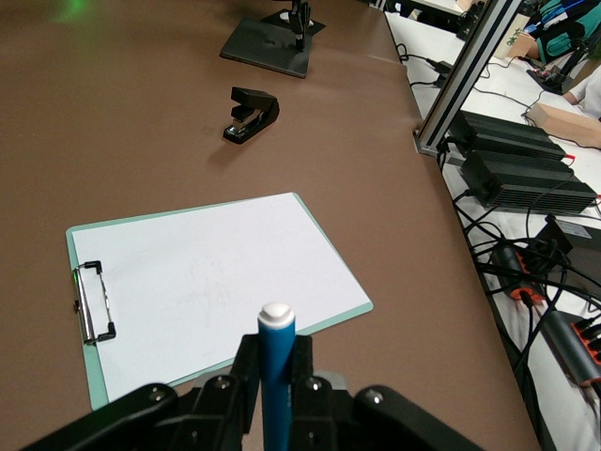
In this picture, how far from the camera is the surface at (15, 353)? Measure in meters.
0.317 metres
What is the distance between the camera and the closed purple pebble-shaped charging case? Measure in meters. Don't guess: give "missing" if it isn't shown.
missing
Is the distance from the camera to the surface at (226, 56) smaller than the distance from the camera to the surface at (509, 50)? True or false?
True
